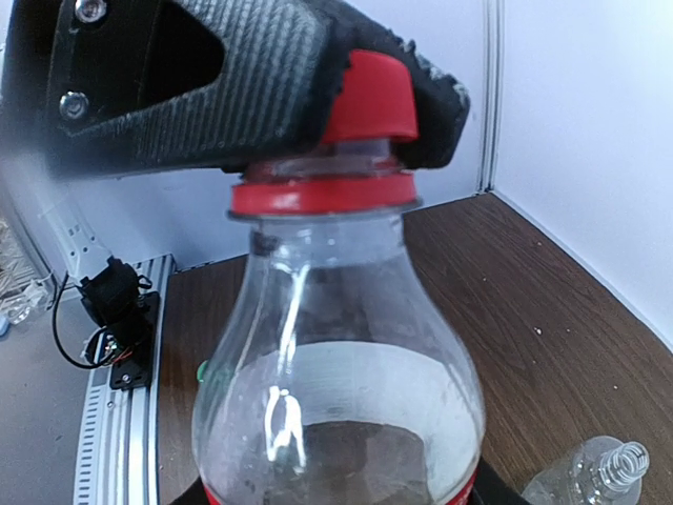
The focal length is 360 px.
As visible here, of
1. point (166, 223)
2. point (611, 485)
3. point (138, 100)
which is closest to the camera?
point (138, 100)

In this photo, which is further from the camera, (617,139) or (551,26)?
(551,26)

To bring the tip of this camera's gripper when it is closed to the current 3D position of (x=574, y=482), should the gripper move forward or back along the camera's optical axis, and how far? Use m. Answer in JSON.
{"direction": "forward", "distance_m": 0.085}

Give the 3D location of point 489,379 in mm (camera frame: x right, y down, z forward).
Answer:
(182, 158, 394)

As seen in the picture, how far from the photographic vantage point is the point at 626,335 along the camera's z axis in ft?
1.311

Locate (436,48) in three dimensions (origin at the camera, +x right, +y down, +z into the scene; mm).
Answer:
(182, -384, 591)

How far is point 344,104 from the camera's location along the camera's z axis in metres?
0.049

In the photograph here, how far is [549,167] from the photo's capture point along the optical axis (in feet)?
1.926

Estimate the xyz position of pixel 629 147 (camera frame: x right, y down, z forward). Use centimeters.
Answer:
(43.5, -15.5, 40.1)

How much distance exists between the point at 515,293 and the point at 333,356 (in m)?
0.525

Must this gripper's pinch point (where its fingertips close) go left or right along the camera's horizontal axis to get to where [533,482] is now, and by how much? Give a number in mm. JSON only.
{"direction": "right", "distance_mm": 183}

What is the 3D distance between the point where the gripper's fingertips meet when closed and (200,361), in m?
0.431

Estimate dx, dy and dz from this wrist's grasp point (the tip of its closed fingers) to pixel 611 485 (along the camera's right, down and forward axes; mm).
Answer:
(176, 101, 59)

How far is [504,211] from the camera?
685 millimetres

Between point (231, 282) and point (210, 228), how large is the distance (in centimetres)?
15.3

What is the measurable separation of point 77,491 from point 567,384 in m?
0.631

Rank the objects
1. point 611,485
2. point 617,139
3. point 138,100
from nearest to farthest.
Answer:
point 138,100
point 611,485
point 617,139

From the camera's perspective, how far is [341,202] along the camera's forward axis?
0.180 feet

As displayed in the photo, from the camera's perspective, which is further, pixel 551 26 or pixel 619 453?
pixel 551 26

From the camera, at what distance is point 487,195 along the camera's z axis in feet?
2.430

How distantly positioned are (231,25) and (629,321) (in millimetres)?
610

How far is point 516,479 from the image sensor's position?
28.8cm

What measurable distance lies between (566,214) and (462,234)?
20.9 centimetres

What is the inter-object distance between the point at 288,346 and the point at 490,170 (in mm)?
816

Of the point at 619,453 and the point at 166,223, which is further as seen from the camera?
the point at 166,223

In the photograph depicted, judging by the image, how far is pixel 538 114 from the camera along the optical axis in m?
0.573

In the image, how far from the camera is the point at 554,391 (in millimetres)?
360
